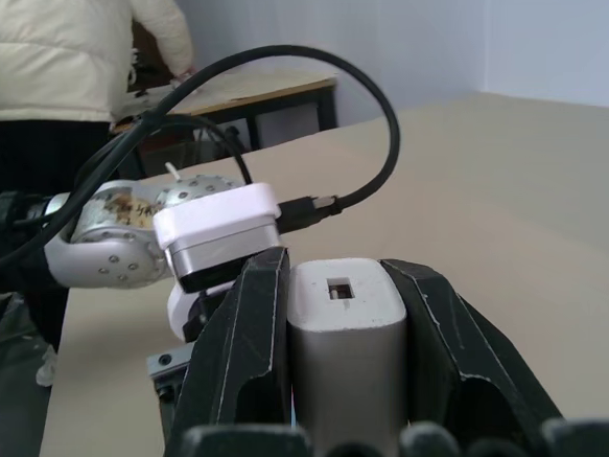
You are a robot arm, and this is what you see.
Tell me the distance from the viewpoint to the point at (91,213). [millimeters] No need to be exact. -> 243
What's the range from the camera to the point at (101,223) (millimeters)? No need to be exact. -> 236
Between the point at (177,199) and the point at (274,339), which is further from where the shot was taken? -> point at (177,199)
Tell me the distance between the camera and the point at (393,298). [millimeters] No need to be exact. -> 80
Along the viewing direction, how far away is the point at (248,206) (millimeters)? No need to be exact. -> 161
